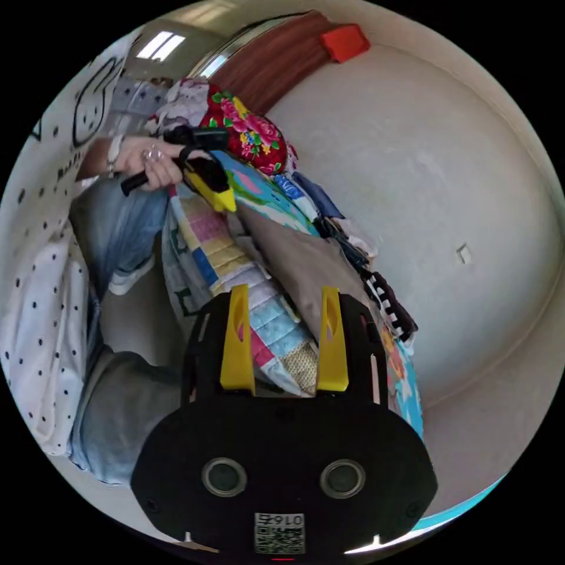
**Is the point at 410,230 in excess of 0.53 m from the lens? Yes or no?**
Yes

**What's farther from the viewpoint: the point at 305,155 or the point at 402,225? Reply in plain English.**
The point at 305,155 is further.

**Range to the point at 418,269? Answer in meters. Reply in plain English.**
The depth is 1.058 m.

